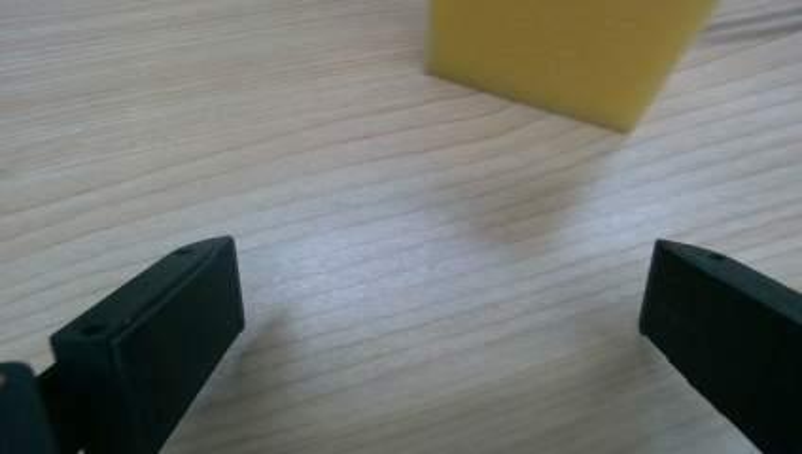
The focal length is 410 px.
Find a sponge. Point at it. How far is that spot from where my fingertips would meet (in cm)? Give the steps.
Where the fingertips would meet: at (436, 254), depth ≈ 11.4 cm
Sponge: at (577, 57), depth ≈ 11.3 cm
Ahead = object depth − fingertip depth = 11.3 − 11.4 = -0.1 cm
Right of the fingertips ≈ 3.9 cm
Down from the fingertips ≈ -5.4 cm
Straight-line distance = √(ahead² + right² + down²) = √((-0.1)² + 3.9² + (-5.4)²) = 6.7 cm
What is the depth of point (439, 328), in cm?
10.2
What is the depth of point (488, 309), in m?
0.104
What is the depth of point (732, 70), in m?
0.140
